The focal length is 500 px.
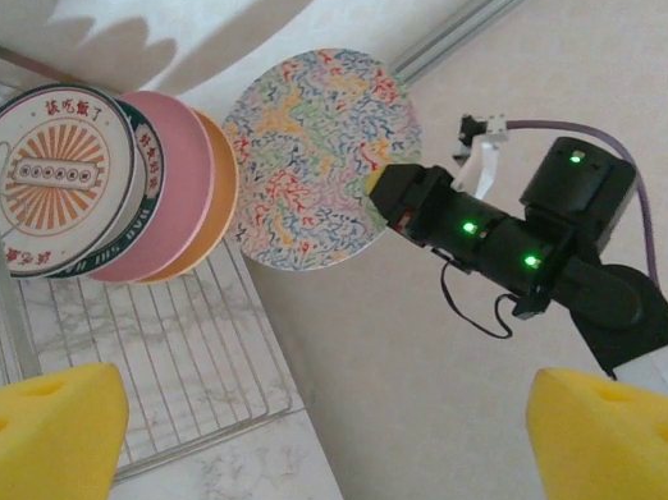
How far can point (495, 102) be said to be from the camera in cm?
70.3

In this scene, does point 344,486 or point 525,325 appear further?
point 344,486

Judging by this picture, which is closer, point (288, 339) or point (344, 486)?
point (344, 486)

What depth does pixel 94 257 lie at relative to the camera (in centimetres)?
41.9

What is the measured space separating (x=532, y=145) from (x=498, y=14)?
0.641ft

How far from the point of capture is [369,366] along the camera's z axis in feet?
2.50

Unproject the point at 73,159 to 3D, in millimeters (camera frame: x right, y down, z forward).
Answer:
(-232, -81, 436)

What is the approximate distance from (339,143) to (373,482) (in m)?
0.50

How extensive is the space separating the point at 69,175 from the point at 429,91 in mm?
523

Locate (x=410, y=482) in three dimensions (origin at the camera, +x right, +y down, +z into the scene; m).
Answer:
(0.107, 0.329, 0.716)

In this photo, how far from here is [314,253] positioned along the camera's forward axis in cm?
52.1

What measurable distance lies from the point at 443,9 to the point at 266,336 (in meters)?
0.53

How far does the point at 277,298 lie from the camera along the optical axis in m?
0.85

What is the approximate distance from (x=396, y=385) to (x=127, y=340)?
386 millimetres

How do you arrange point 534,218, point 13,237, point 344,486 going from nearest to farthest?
point 534,218
point 13,237
point 344,486

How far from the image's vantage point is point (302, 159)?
1.793 feet

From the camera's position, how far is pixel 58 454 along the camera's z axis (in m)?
0.07

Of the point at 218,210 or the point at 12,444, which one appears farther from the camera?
the point at 218,210

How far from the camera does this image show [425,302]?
0.73 metres

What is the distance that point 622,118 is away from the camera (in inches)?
24.67

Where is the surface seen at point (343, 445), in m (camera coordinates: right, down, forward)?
(0.014, 0.298, 0.768)

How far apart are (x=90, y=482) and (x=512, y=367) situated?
65.4 centimetres

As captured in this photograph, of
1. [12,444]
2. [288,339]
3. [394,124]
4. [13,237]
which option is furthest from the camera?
[288,339]
